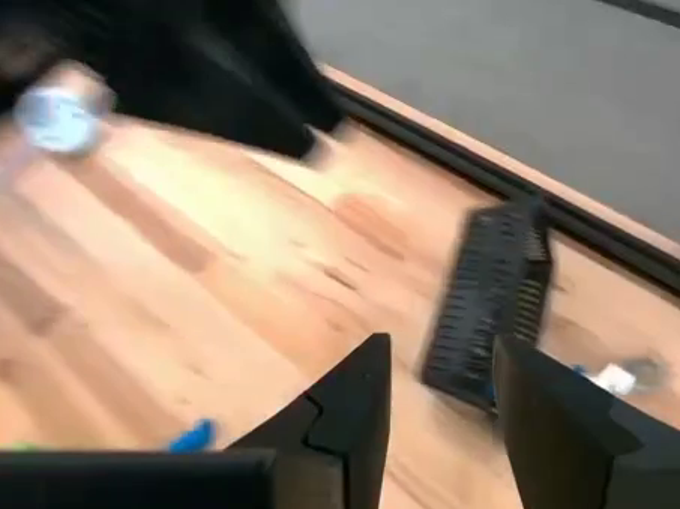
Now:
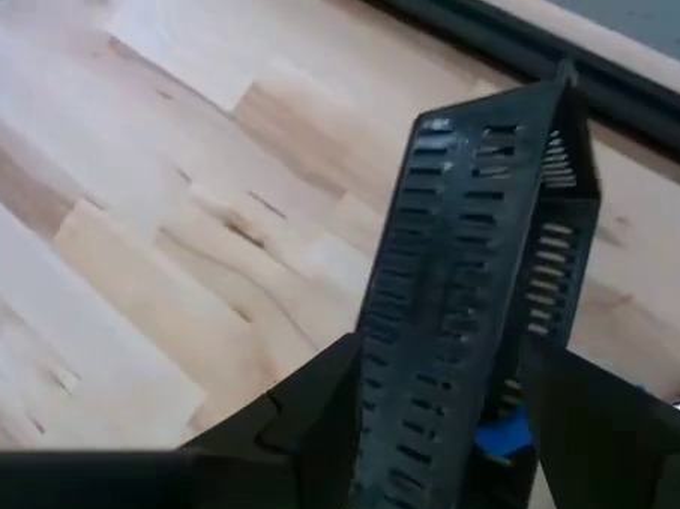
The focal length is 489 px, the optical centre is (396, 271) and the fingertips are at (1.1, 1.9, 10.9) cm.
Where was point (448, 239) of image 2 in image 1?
[483, 281]
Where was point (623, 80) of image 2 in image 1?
[567, 207]
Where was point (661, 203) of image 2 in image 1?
[589, 272]
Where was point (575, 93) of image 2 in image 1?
[545, 212]
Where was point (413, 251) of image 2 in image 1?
[467, 285]
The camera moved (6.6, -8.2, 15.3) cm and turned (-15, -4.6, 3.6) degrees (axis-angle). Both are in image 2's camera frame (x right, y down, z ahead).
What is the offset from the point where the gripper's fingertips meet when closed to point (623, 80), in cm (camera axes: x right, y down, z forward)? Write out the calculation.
Match in image 1: (567, 207)
Lens distortion: small, but the point shifts too little to triangulate reliably
Depth ≈ 22.3 cm
Right of the camera ≈ 10.5 cm
Down from the camera ≈ -8.8 cm
From the fingertips = (right, down, depth) − fingertips = (10.5, -8.8, 22.3) − (1.1, 1.9, 10.9) = (9.4, -10.7, 11.4) cm
If I closed now, would that point be between the fingertips? no
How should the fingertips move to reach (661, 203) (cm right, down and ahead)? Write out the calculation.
Match in image 1: (589, 272)
Lens distortion: small
Without the rotation = (589, 272) rotated by (15, 4.6, -3.6) degrees = (640, 124)
Disparity in y = 124 − 203 = -79 px
Pixels from centre = 124 − 271 = -147 px
Depth = (focal length × move down − pixels from centre × move ahead) / disparity = (489 × (-8.2) − (-147) × 15.3) / (-79) = (-4009.8 − (-2249.1)) / (-79) = -1760.7 / (-79) = 22.3 cm
Right of the camera = (x − centre x) × depth / focal length = (661 − 396) × 22.3 / 489 = 12.1 cm
Down from the camera = (y − centre y) × depth / focal length = (203 − 271) × 22.3 / 489 = -3.1 cm
From the fingertips = (right, down, depth) − fingertips = (12.1, -3.1, 22.3) − (1.1, 1.9, 10.9) = (11.0, -5.0, 11.4) cm
If I closed now, would that point be between the fingertips? no
